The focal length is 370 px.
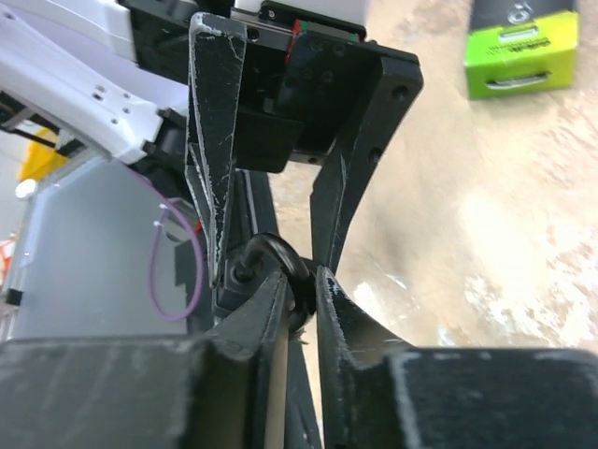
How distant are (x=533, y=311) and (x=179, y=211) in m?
0.43

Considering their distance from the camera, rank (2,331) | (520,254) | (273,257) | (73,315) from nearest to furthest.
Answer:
1. (273,257)
2. (520,254)
3. (73,315)
4. (2,331)

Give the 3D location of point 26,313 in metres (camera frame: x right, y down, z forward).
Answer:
(-0.512, 0.153, 0.664)

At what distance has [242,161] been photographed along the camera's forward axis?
0.719ft

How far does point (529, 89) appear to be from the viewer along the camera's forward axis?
384 mm

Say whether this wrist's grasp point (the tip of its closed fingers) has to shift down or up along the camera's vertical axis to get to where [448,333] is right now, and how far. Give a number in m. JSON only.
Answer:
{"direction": "down", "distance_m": 0.075}

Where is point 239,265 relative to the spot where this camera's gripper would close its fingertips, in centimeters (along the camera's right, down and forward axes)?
(-3.1, -0.1, 2.8)

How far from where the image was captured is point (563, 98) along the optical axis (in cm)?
37.0

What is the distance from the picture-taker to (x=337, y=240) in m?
0.20

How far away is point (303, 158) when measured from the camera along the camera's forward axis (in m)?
0.23

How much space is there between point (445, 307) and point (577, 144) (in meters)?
0.20

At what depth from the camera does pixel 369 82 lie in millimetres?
174

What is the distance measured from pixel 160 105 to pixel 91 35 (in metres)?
0.50

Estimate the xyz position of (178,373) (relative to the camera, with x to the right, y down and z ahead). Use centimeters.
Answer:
(-1.1, 1.3, 3.2)

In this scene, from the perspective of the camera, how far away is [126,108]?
0.39 metres

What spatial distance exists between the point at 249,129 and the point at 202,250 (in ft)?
1.11

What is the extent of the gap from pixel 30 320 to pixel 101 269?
0.18m

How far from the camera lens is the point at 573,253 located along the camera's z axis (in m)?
0.31

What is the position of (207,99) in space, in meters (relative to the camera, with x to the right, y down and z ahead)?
(-0.042, -0.055, 0.156)

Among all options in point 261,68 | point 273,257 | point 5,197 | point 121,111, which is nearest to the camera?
point 273,257

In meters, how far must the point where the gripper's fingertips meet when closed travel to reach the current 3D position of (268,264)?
0.03

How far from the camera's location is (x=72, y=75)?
1.160 ft

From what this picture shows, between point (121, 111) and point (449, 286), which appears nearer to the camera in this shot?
point (449, 286)

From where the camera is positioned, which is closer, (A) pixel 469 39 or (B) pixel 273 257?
(B) pixel 273 257

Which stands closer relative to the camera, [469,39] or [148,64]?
[148,64]

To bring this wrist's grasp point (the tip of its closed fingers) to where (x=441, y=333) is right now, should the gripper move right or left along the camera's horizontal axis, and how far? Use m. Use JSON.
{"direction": "right", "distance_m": 0.124}

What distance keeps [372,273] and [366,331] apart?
12.34 inches
